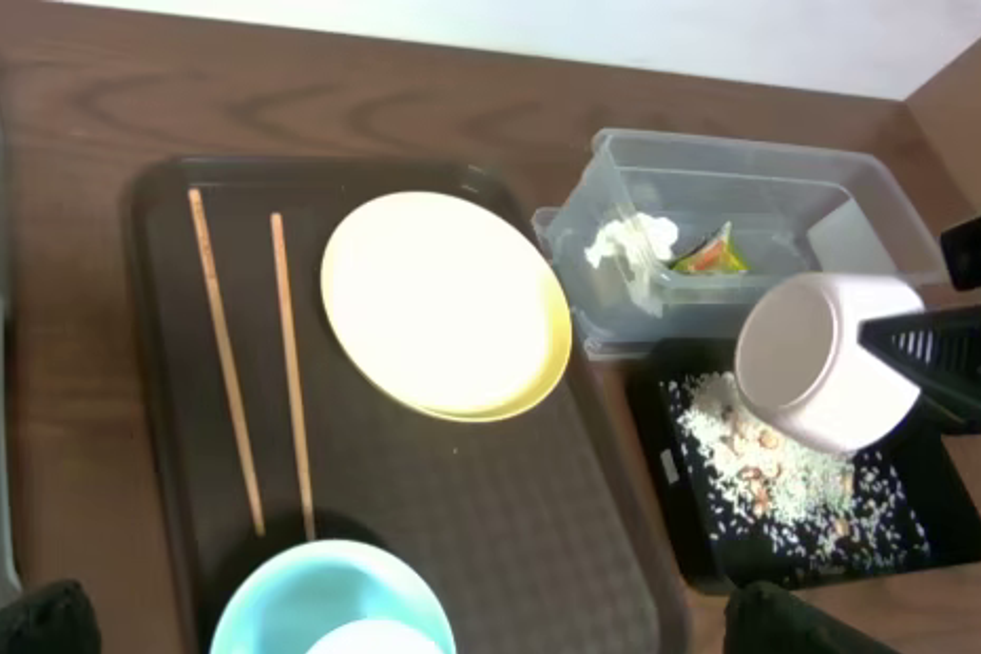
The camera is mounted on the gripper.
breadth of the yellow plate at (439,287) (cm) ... 18.6
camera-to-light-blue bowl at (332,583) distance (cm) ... 34.3
